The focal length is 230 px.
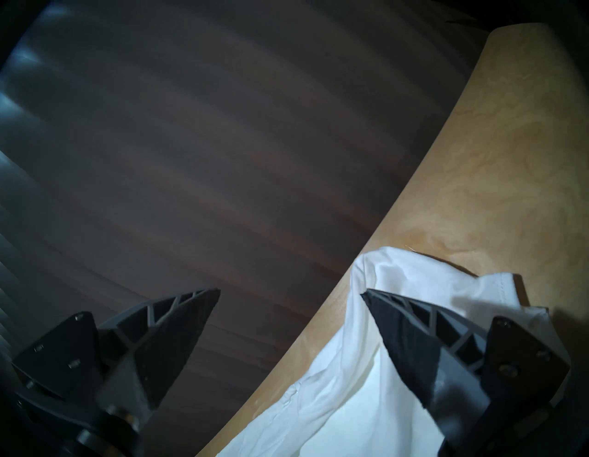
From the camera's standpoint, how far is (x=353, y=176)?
0.784 m

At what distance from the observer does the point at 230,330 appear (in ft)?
3.167

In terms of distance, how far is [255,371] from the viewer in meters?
1.074

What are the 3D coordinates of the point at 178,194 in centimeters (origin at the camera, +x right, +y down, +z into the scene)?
(-37.8, -10.8, 72.8)

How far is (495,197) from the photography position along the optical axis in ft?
0.544

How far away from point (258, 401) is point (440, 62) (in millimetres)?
1112

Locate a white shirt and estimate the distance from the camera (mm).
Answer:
(392, 265), 204 mm

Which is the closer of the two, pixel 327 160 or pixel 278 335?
pixel 327 160

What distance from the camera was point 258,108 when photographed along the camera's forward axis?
2.199 ft

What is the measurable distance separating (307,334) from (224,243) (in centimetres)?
56.3

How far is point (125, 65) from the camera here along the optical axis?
575 mm

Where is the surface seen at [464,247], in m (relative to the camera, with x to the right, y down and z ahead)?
(0.149, 0.018, 0.177)

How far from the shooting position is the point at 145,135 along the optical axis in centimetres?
65.6

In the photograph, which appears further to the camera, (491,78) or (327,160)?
(327,160)

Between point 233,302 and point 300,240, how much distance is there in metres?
0.384

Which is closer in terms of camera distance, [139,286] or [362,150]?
[362,150]

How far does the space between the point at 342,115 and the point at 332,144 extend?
0.321 feet

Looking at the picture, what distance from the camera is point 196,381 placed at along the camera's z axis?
1.044 m
